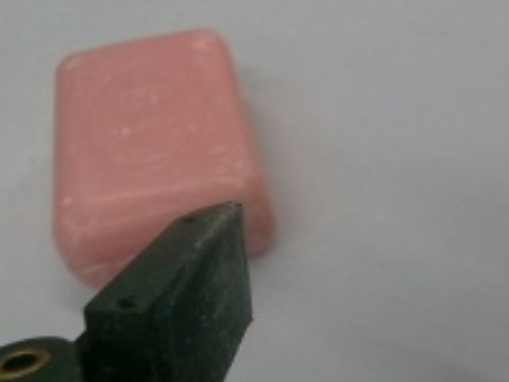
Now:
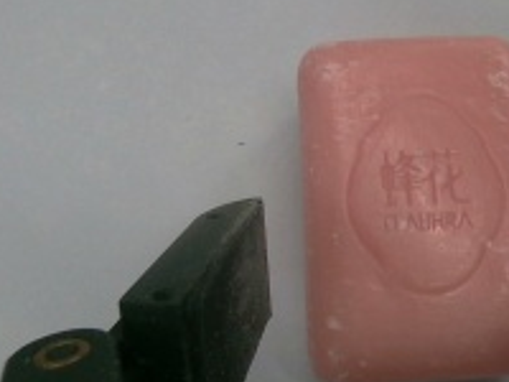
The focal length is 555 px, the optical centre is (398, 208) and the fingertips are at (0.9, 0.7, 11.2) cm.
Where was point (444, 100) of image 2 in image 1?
[159, 63]
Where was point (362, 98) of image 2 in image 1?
[97, 72]
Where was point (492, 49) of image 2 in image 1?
[198, 32]
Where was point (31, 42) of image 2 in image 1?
out of view
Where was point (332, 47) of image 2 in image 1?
[77, 53]
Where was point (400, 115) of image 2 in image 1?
[125, 78]
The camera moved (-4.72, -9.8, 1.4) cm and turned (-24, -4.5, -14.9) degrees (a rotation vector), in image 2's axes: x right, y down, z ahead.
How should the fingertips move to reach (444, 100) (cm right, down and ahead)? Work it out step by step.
In image 1: (159, 63)
Lens distortion: small
Without the rotation = (159, 63) rotated by (24, 4.5, 14.9) degrees = (244, -295)
Disparity in y = -295 − 100 = -395 px
Pixels from centre = -295 − 208 = -503 px
Depth = (focal length × move down − pixels from centre × move ahead) ÷ disparity = (555 × (-9.8) − (-503) × 1.4) ÷ (-395) = (-5439 − (-704.2)) ÷ (-395) = -4734.8 ÷ (-395) = 12.0 cm
Right of the camera = (x − centre x) × depth ÷ focal length = (444 − 398) × 12.0 ÷ 555 = 1.0 cm
Down from the camera = (y − centre y) × depth ÷ focal length = (100 − 208) × 12.0 ÷ 555 = -2.3 cm
From the fingertips = (right, down, depth) − fingertips = (1.0, -2.3, 12.0) − (0.9, 0.7, 11.2) = (0.1, -3.0, 0.8) cm
If I closed now, would that point be between the fingertips? no
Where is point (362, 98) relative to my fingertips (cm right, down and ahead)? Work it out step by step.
In image 1: (97, 72)
Lens distortion: small
Without the rotation = (97, 72) rotated by (24, 4.5, 14.9) degrees = (171, -299)
Disparity in y = -299 − 98 = -397 px
Pixels from centre = -299 − 208 = -507 px
Depth = (focal length × move down − pixels from centre × move ahead) ÷ disparity = (555 × (-9.8) − (-507) × 1.4) ÷ (-397) = (-5439 − (-709.8)) ÷ (-397) = -4729.2 ÷ (-397) = 11.9 cm
Right of the camera = (x − centre x) × depth ÷ focal length = (362 − 398) × 11.9 ÷ 555 = -0.8 cm
Down from the camera = (y − centre y) × depth ÷ focal length = (98 − 208) × 11.9 ÷ 555 = -2.4 cm
From the fingertips = (right, down, depth) − fingertips = (-0.8, -2.4, 11.9) − (0.9, 0.7, 11.2) = (-1.7, -3.1, 0.7) cm
If I closed now, would that point be between the fingertips? no
